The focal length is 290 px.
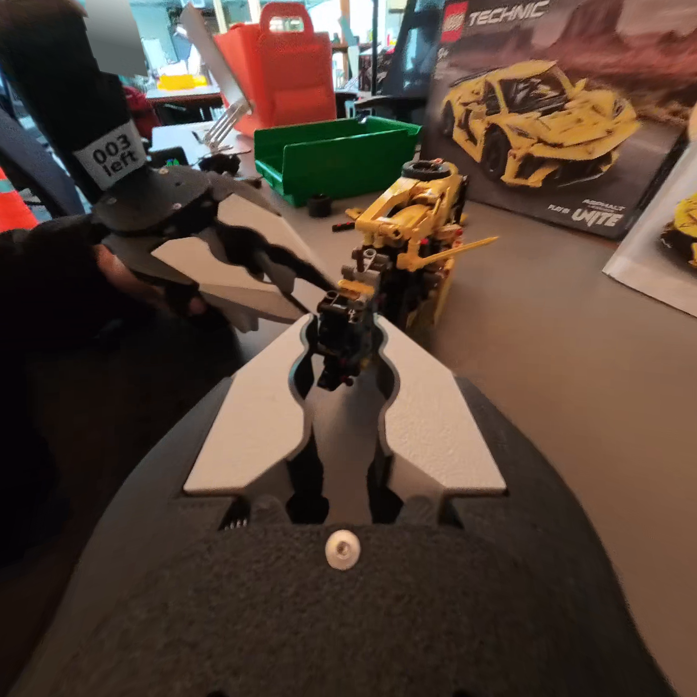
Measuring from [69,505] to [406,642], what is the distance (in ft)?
0.931

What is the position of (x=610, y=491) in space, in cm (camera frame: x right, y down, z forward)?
(16.1, 8.8, 18.0)

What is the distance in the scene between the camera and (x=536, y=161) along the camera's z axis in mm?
446

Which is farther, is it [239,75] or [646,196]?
[239,75]

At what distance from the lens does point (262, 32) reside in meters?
0.798

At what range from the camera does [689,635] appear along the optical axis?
13.5 centimetres

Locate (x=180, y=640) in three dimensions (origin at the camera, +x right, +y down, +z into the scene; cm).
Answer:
(-2.3, 4.0, 4.0)

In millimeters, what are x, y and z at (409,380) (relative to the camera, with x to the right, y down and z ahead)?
(19, 10, 93)

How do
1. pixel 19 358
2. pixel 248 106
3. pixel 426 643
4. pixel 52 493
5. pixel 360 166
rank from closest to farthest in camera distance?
pixel 426 643, pixel 52 493, pixel 19 358, pixel 360 166, pixel 248 106

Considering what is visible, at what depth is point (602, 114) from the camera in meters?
0.372

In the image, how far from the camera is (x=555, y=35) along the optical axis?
0.379 m

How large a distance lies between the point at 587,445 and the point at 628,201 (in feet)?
1.235

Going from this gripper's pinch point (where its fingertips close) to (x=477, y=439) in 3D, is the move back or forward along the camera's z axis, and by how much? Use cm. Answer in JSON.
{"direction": "back", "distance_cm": 7.9}

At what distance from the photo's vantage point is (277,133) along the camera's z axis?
0.636m

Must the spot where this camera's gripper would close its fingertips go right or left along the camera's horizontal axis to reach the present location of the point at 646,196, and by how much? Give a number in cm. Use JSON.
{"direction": "right", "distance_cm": 38.5}

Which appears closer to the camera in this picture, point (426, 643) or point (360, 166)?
point (426, 643)

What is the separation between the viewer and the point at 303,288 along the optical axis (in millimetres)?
357

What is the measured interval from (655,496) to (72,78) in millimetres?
387

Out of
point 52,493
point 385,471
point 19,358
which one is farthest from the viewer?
point 19,358

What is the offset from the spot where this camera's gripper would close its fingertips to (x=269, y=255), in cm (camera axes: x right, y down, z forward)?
(-4.9, -4.4, 3.4)

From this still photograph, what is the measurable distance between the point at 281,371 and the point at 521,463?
7.1 centimetres

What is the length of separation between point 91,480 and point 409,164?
0.359 metres

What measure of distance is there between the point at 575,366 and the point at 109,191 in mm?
376

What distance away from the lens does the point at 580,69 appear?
0.372m

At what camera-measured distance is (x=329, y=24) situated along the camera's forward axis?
4.082 meters

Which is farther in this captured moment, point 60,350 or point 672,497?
point 60,350

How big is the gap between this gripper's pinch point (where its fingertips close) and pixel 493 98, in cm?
53.8
